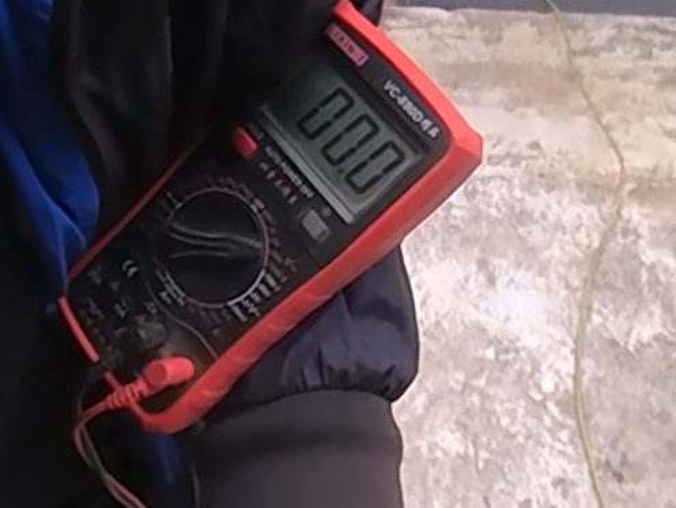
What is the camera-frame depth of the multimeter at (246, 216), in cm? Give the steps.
Edge pixels: (103, 384), (425, 72)
True size parallel to the image plane ~ 18.1 cm
Apparent size = sqrt((425 - 103)**2 + (384 - 72)**2) = 448 px
Focal length ~ 830 px
Depth = focal length * true size / apparent size = 830 * 18.1 / 448 = 33.5 cm
